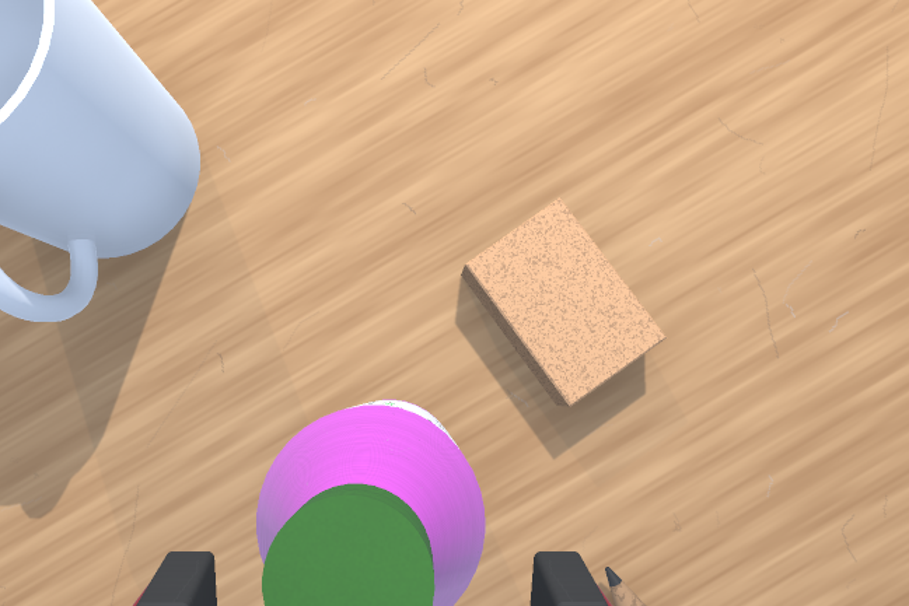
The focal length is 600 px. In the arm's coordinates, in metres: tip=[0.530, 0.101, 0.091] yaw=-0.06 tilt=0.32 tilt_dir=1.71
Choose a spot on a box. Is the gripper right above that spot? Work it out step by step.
Box: pixel (562, 304)
Going straight down, the gripper lands at: (384, 536)
Gap right in the picture ≈ 0.067 m
Gap up in the picture ≈ 0.075 m
Picture right, in the arm's axes = (cos(yaw), sin(yaw)) = (cos(-0.06), sin(-0.06)) = (0.998, -0.060)
Picture up, in the arm's axes = (-sin(yaw), cos(yaw)) = (0.060, 0.998)
Move = gap right × picture right + gap up × picture up = 0.067 × (0.998, -0.060) + 0.075 × (0.060, 0.998) = (0.071, 0.071) m
New position = tip + move = (0.530, 0.101) + (0.071, 0.071) = (0.601, 0.172) m
Length of the move = √(0.071² + 0.071²) = 0.100 m
Lined up (within 0.02 m)? 0.100 ≥ 0.02, so no
